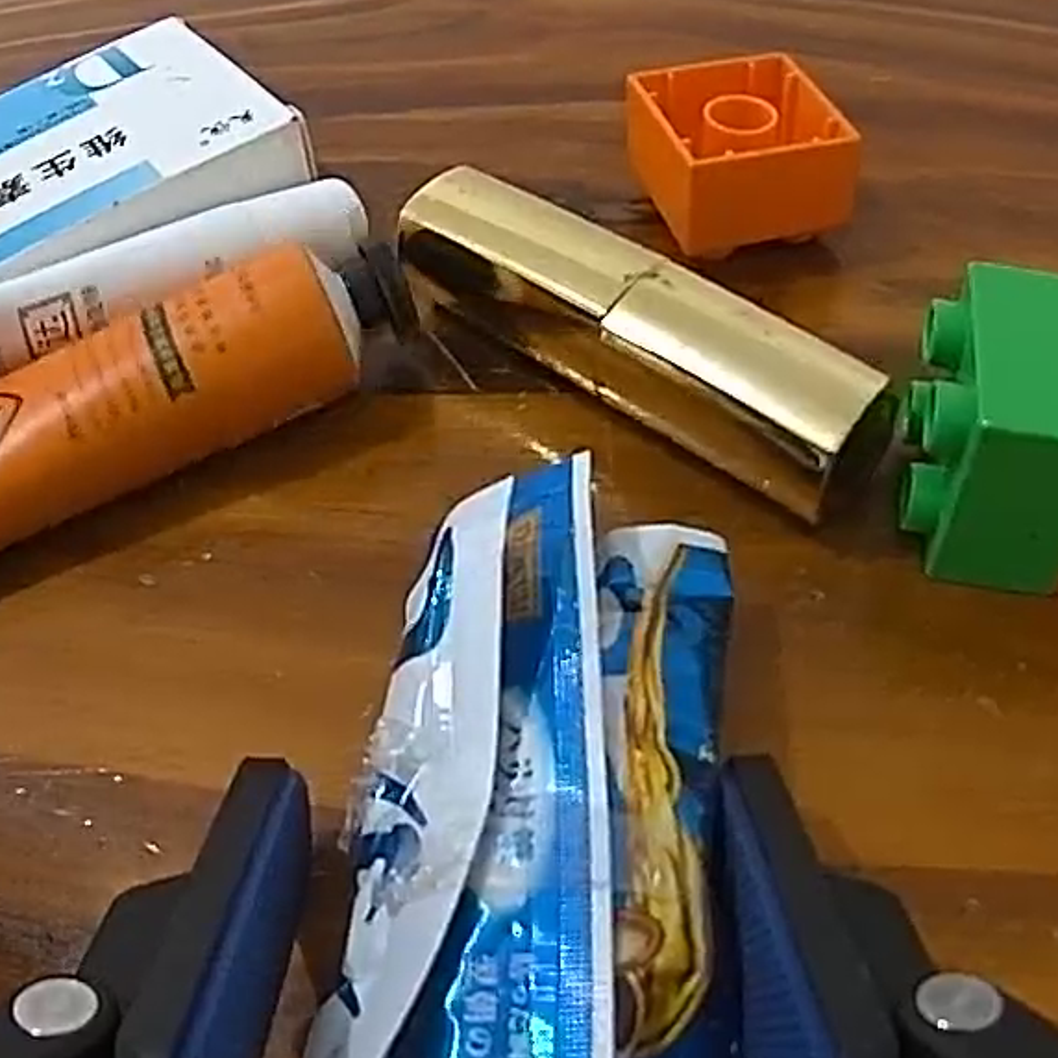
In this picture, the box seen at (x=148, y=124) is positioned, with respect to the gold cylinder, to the left.
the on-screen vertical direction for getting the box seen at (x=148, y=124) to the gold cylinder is down
